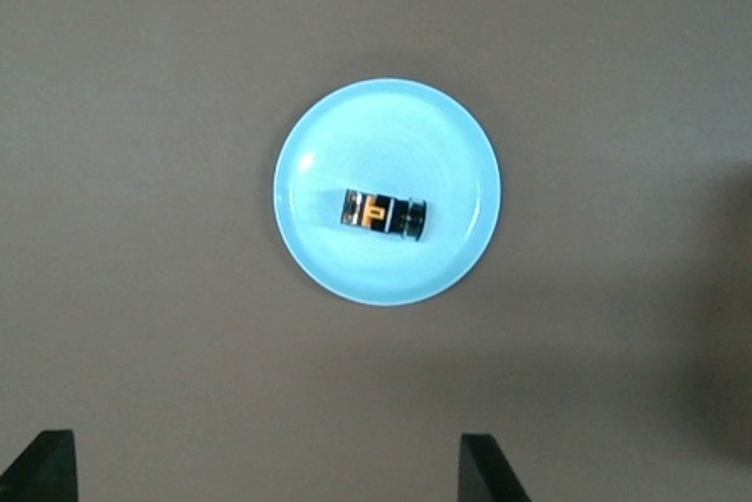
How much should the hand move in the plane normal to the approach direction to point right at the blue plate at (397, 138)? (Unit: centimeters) right 8.4 centimeters and up 9.8 centimeters
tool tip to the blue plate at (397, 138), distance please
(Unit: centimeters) 41.2 centimeters
